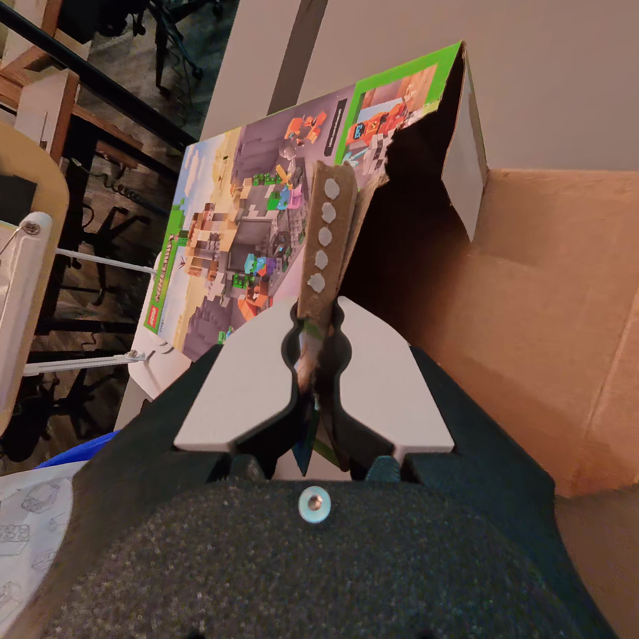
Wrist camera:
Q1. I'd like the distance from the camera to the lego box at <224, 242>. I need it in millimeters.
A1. 207

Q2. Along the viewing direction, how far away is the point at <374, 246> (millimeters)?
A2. 221

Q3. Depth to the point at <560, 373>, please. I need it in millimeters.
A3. 156

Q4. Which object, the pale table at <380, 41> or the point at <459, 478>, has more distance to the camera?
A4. pale table at <380, 41>

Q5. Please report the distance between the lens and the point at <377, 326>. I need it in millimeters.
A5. 104

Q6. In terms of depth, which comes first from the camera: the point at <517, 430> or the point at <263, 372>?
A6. point at <263, 372>

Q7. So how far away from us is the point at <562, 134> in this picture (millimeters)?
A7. 186

